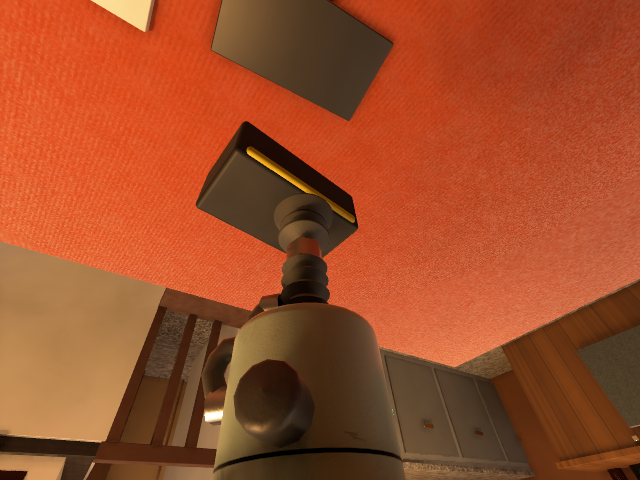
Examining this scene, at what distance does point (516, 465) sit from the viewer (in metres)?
2.91

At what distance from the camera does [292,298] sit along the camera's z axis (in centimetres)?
8.7

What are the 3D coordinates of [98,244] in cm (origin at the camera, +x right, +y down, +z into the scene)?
(-52.6, 1.1, 70.4)

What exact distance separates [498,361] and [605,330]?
112.4cm

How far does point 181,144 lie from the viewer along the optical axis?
544mm

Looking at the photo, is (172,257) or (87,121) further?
(172,257)

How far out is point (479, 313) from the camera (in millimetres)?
1020

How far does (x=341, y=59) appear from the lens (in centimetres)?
45.2

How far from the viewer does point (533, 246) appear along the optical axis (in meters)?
0.79

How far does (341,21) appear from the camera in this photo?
1.375 feet

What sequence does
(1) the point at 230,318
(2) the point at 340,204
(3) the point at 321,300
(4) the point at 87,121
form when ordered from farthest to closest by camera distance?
(1) the point at 230,318, (4) the point at 87,121, (2) the point at 340,204, (3) the point at 321,300

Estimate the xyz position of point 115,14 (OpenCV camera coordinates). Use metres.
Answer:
(-0.275, -0.303, 0.398)

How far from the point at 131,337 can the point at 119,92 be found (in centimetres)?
147.5

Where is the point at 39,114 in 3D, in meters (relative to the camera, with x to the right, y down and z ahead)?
(-0.468, -0.210, 0.495)

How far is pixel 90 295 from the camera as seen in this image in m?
1.58

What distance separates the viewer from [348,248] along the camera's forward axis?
76.0 cm

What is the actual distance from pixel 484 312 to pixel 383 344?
37.6 centimetres

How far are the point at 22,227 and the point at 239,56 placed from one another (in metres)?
0.63

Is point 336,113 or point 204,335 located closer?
point 336,113

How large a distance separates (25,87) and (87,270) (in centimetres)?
150.2

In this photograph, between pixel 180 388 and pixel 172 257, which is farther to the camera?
pixel 180 388

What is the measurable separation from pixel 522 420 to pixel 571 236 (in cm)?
346.4

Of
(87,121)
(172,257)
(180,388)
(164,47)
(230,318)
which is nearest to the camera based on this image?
(164,47)
